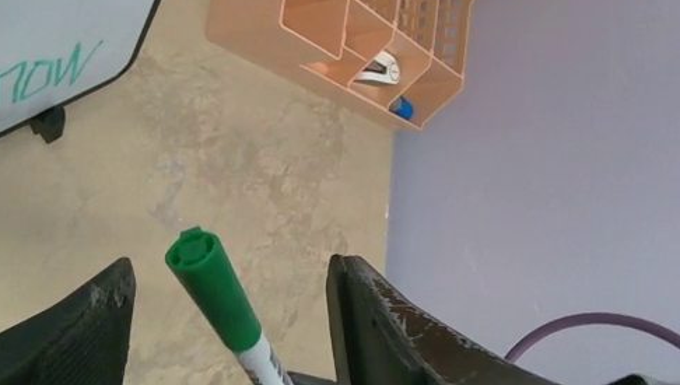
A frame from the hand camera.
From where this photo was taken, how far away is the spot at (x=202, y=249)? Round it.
Roughly 0.12 metres.
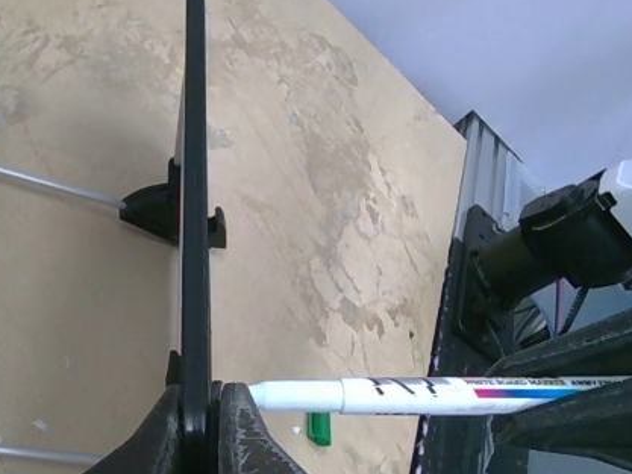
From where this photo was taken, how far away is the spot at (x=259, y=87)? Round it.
Roughly 0.58 metres.
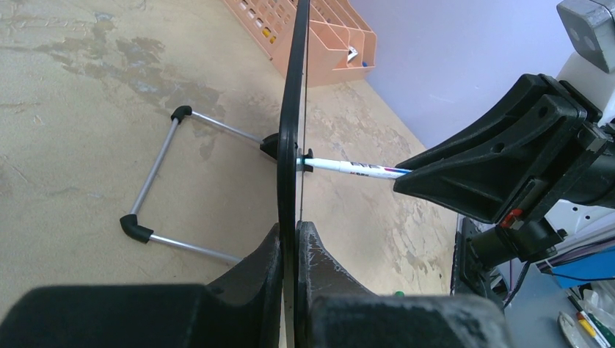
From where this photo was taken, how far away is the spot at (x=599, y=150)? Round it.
Roughly 0.18 metres.
